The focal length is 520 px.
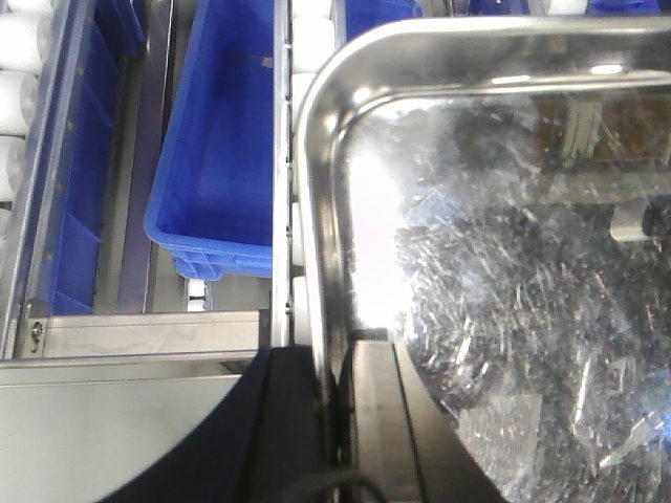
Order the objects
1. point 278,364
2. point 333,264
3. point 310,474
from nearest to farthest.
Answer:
point 310,474
point 278,364
point 333,264

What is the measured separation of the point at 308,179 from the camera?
0.496ft

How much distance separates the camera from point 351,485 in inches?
3.06

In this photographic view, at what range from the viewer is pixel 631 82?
0.567 feet

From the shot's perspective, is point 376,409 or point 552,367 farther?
point 552,367

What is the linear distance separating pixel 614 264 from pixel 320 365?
0.109 metres

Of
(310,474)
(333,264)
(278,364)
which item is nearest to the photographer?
(310,474)

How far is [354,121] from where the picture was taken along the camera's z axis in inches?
6.39

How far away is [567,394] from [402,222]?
7.2 cm

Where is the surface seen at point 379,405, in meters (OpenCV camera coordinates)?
(0.010, 0.032, 0.095)

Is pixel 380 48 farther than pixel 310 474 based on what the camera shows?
Yes

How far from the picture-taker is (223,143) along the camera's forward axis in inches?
32.80

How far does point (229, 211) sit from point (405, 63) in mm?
662

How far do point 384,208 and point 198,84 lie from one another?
0.625m

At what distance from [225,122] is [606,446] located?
0.765 metres

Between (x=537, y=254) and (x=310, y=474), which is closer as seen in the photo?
(x=310, y=474)

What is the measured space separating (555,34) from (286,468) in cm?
14.0

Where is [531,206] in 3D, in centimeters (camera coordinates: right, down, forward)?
(6.4, -0.7, 16.3)

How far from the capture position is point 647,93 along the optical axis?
175 mm

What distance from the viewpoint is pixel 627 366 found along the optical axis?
166 mm

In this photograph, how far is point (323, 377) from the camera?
11.0 centimetres

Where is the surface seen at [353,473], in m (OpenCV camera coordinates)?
(0.005, 0.037, 0.080)

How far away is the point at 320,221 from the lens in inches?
5.76
